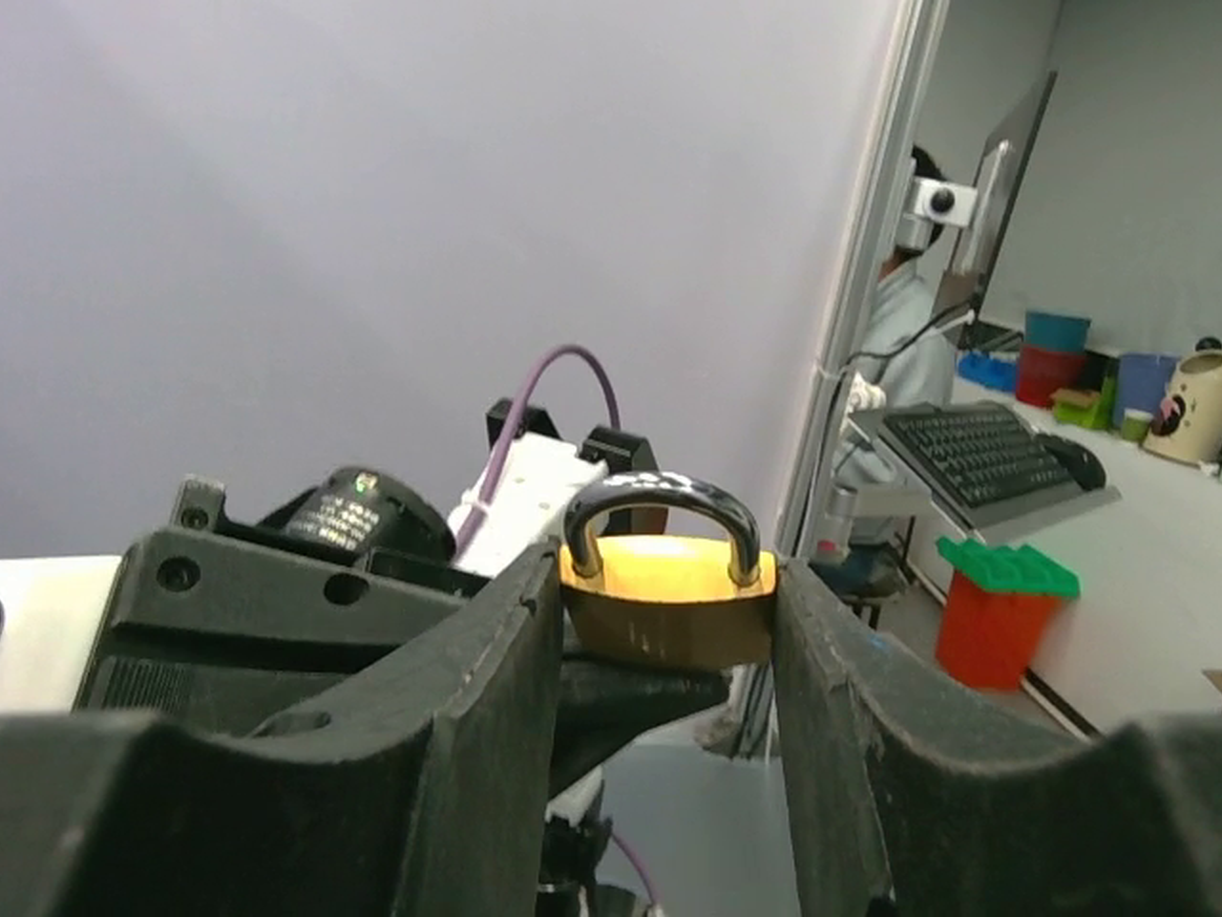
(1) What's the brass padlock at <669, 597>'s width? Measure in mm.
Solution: About 34 mm.
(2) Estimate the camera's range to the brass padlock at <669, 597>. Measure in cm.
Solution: The brass padlock at <669, 597> sits about 12.0 cm away.
